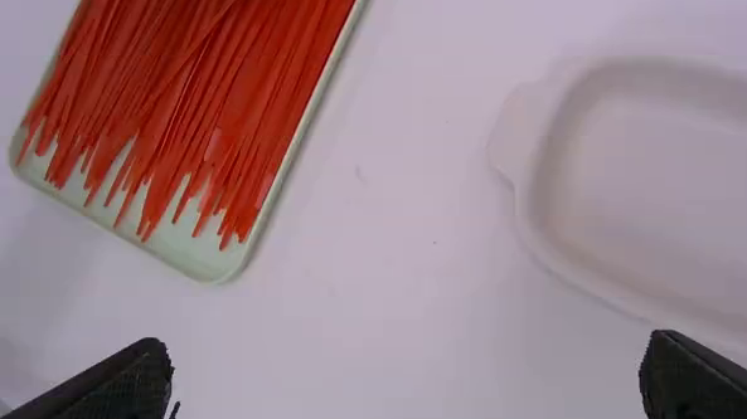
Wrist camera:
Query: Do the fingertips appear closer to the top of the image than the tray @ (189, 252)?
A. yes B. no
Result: B
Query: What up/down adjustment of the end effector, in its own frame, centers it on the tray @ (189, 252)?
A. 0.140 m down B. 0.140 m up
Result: A
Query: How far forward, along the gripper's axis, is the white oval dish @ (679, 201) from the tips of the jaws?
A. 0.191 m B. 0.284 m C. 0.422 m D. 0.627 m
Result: A
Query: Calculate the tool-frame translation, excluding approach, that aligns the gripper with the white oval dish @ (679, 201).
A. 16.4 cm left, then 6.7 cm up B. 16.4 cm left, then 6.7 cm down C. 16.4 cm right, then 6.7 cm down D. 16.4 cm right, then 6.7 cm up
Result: C
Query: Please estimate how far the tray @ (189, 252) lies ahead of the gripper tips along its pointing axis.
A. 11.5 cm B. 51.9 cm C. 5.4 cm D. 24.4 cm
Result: D
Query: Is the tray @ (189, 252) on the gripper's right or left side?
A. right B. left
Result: B
